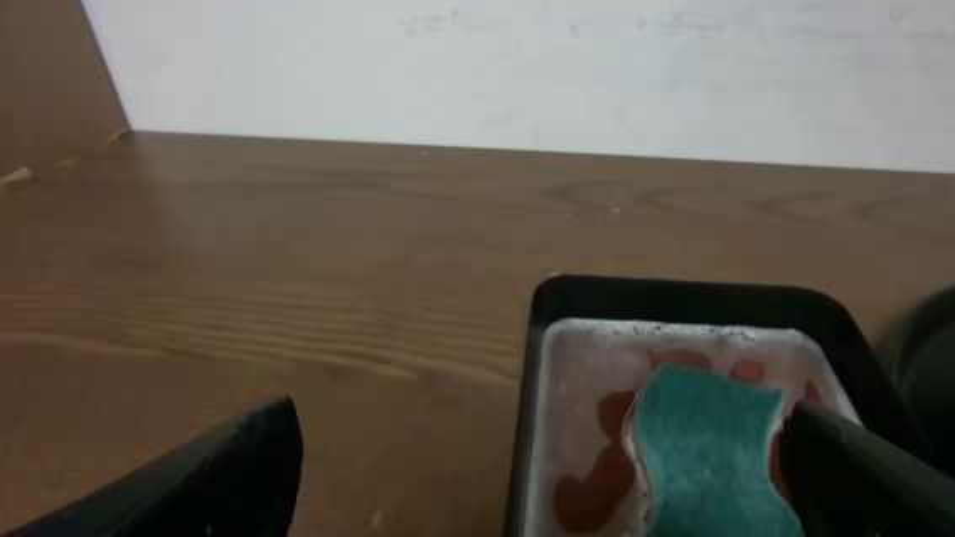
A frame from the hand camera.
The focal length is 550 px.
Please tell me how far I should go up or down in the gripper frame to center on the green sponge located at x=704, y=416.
Down by 11.9 cm
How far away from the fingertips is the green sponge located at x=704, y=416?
Approximately 18.9 cm
